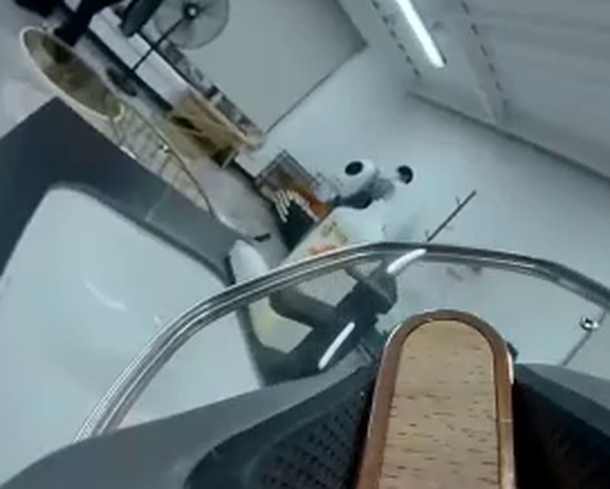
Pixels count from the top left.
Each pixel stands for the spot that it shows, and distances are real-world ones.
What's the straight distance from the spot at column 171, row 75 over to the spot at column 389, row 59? 2969 mm
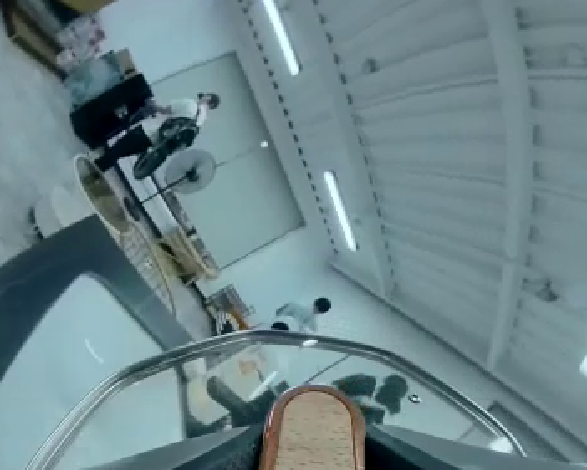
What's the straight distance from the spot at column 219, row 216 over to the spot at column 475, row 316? 4415 mm
